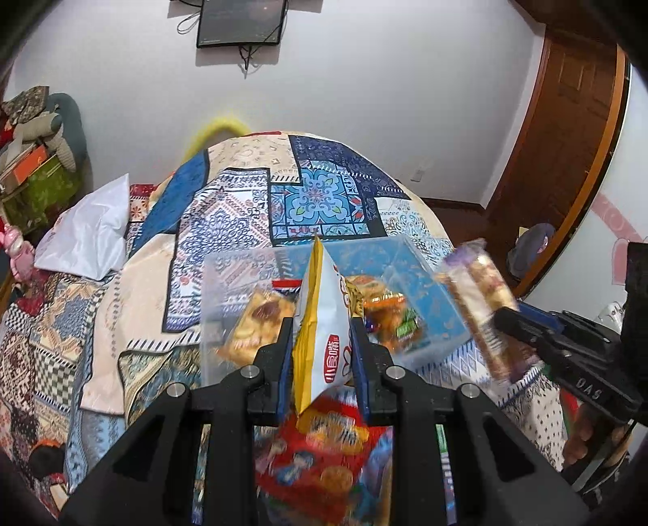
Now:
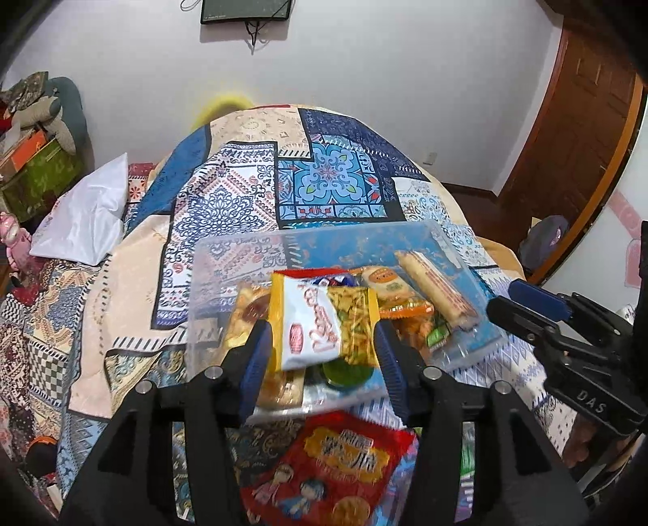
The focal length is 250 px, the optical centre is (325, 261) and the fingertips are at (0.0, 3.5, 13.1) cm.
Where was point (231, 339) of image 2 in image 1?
[239, 339]
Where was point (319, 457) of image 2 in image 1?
[309, 434]
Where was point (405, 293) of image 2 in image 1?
[380, 289]
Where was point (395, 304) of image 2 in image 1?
[372, 297]
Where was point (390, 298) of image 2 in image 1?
[368, 293]
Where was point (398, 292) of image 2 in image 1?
[374, 289]
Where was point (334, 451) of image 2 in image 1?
[321, 429]
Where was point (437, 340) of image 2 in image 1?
[405, 332]
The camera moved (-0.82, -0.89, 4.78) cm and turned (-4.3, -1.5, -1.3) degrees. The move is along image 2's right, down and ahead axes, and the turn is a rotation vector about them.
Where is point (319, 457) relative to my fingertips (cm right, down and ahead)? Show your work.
In image 1: (309, 434)
Lens distortion: too large to triangulate
Estimated depth ~ 13.8 cm
Right of the camera ~ -0.4 cm
Down from the camera ~ 14.2 cm
From the fingertips = (right, down, depth) - fingertips = (-0.4, 14.2, 13.8) - (0.0, 3.5, 13.1) = (-0.4, 10.7, 0.7) cm
Is that point where the fingertips would close? no
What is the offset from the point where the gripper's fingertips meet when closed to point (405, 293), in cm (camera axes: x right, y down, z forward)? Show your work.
In image 1: (380, 289)
Lens distortion: too large to triangulate
Estimated depth ~ 21.3 cm
Right of the camera ~ 7.1 cm
Down from the camera ~ 2.9 cm
From the fingertips = (right, down, depth) - fingertips = (7.1, 2.9, 21.3) - (0.0, 3.5, 13.1) = (7.1, -0.6, 8.2) cm
Is that point where the fingertips would close? no
